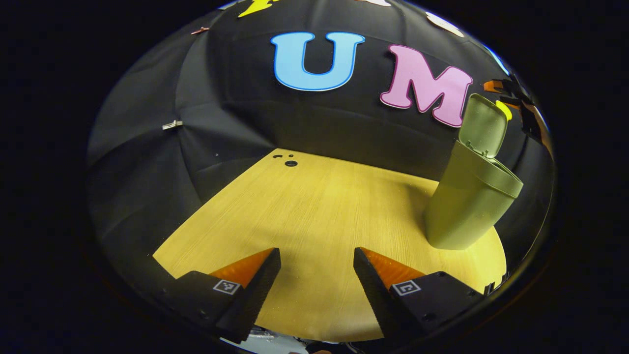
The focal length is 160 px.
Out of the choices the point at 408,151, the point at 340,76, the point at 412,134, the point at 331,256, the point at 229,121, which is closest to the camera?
the point at 331,256

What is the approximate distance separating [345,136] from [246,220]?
499mm

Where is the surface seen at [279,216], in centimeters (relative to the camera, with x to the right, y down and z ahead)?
(-9.3, 10.0, 40.3)

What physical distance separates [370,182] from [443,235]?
0.365 meters

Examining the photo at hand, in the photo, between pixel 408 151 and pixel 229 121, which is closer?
pixel 408 151

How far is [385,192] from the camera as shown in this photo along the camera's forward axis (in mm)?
541

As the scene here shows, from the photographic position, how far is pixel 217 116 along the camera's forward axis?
0.591 m

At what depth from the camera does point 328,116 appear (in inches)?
21.93

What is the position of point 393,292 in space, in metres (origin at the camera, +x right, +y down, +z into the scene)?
(0.047, 0.073, 0.063)

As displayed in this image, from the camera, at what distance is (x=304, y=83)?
1.547 feet

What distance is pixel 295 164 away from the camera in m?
0.672

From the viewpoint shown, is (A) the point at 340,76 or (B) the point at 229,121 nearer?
(A) the point at 340,76

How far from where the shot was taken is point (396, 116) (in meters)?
0.473

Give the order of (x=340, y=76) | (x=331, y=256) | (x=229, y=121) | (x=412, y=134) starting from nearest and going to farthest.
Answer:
(x=331, y=256), (x=340, y=76), (x=412, y=134), (x=229, y=121)

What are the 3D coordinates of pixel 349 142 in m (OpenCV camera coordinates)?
(0.142, -0.193, 0.619)

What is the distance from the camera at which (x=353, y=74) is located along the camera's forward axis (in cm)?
41.0

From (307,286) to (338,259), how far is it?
3.87 inches

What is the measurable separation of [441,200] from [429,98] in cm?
40.0

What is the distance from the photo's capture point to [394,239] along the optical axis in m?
0.354

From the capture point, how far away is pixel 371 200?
493mm

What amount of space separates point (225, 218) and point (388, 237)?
43.9 centimetres

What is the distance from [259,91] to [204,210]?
0.557 metres

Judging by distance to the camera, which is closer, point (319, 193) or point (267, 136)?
point (319, 193)
